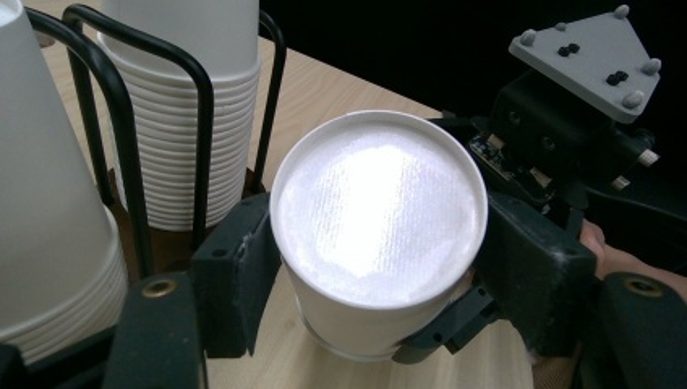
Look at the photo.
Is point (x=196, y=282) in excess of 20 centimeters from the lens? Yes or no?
No.
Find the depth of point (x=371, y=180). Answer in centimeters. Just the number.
8.7
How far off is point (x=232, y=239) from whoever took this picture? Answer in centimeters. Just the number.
7.6
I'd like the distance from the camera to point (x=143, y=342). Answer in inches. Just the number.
2.1
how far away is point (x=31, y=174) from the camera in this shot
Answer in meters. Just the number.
0.099
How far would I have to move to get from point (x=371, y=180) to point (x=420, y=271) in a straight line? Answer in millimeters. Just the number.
25
